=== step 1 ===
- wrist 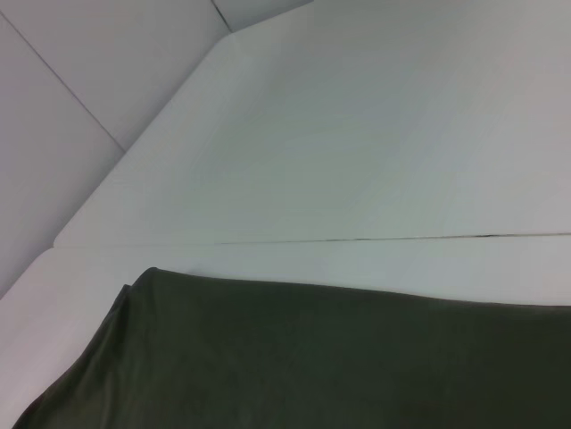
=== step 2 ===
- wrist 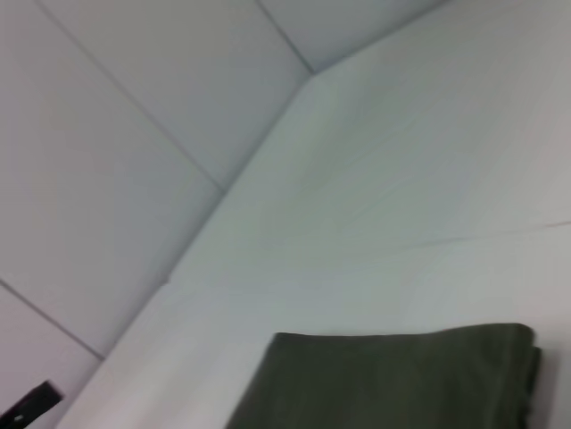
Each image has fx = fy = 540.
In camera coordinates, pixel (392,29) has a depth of 108 centimetres.
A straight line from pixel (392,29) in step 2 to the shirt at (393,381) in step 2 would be 83 centimetres long.
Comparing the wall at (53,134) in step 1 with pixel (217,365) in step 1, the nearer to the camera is pixel (217,365) in step 1.
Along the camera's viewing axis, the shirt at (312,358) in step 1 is 41 centimetres out.
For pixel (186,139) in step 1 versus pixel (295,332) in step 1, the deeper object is pixel (186,139) in step 1.
